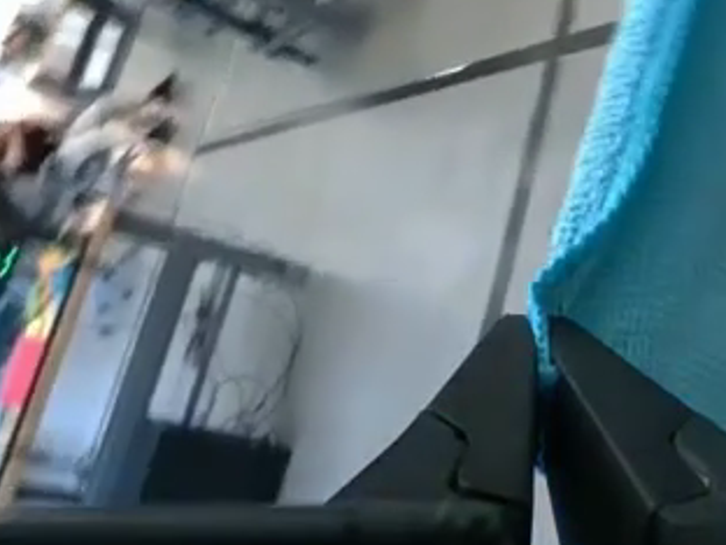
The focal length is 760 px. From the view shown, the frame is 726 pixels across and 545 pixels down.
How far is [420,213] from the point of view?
2.625 m

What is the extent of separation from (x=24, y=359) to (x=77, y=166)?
97.9 centimetres

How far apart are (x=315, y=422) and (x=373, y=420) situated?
397mm

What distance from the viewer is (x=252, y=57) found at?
466.8 centimetres

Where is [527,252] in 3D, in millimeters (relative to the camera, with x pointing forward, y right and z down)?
(2088, 465, -56)

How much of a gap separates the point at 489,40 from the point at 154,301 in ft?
5.237

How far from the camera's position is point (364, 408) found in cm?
262.2

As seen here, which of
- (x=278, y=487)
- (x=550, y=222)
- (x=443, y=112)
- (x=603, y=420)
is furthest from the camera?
(x=278, y=487)

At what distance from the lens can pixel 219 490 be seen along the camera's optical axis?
9.882ft

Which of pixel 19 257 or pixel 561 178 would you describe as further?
pixel 19 257

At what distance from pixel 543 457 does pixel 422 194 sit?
2.574 m

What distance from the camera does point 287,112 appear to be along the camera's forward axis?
393.9 centimetres

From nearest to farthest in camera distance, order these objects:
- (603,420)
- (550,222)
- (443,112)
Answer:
1. (603,420)
2. (550,222)
3. (443,112)

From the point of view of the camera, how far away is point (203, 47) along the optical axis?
459.9cm

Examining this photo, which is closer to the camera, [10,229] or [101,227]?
[101,227]

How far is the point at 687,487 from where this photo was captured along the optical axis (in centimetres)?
5.8

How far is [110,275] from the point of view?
305.0 cm

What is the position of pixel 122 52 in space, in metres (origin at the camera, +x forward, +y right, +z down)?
(3.815, -1.156, -1.078)

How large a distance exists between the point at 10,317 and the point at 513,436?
11.242 feet

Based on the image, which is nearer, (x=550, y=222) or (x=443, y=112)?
(x=550, y=222)

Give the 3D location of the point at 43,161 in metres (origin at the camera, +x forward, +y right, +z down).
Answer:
(3.454, -1.359, -0.484)

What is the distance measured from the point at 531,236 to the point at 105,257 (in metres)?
1.707

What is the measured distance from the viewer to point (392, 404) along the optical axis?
2479 mm
